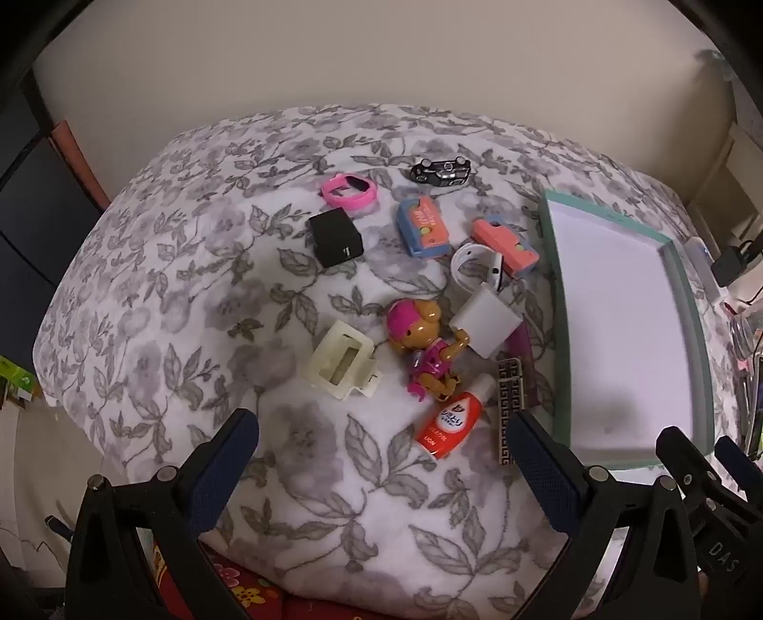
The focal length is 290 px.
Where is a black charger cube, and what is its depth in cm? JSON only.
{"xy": [337, 240], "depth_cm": 25.5}
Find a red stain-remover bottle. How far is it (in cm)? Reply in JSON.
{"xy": [448, 427], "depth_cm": 18.8}
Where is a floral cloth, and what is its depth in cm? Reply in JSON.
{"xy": [189, 308], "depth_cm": 26.9}
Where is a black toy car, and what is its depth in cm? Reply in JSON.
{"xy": [448, 173], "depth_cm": 30.2}
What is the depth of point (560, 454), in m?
0.074
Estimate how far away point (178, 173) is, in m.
0.417
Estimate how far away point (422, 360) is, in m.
0.205
